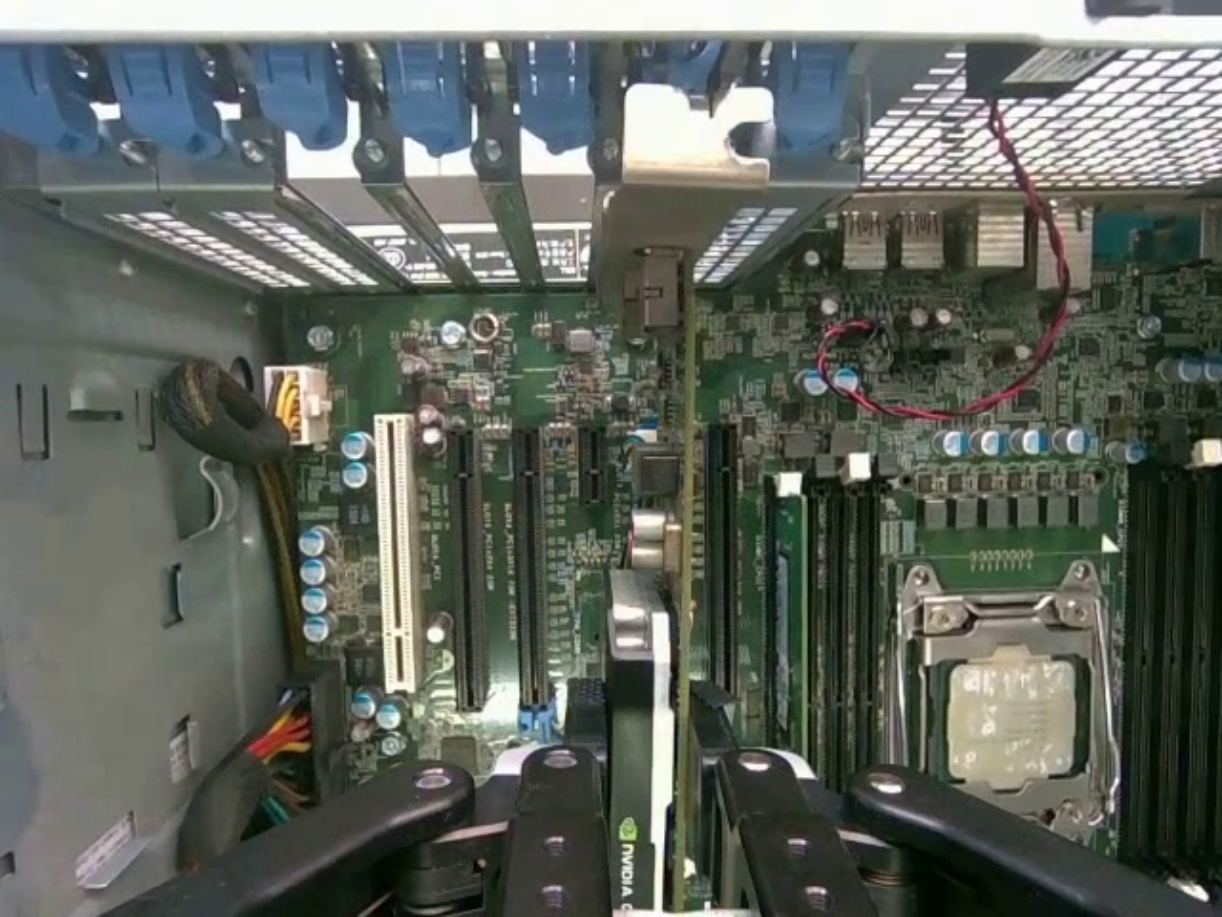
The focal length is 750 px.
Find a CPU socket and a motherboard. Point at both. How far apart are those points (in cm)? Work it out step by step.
CPU socket: at (1005, 696), depth ≈ 24.6 cm
Motherboard: at (917, 381), depth ≈ 24.5 cm
Difference across the image ≈ 10.8 cm
Depth difference = 24.6 - 24.5 = 0.1 cm
Total distance = sqrt(difference across the image^2 + depth difference^2) = sqrt(10.8^2 + 0.1^2) = 10.8 cm
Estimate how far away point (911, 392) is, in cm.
24.5
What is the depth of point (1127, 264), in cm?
24.6
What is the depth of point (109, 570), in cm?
15.8
